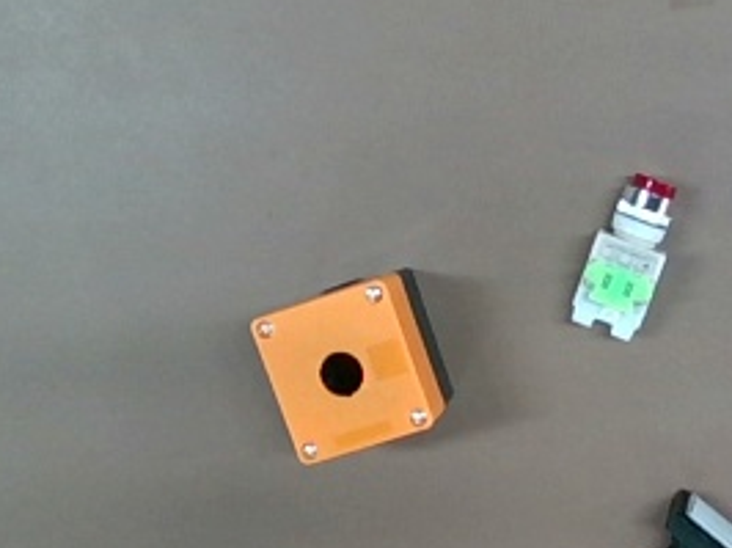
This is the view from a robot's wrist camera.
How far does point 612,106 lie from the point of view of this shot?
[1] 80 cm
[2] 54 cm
2
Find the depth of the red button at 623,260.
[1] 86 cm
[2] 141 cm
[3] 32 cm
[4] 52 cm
4
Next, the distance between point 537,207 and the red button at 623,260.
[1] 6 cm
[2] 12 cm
1
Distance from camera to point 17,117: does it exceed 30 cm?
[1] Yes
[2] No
1
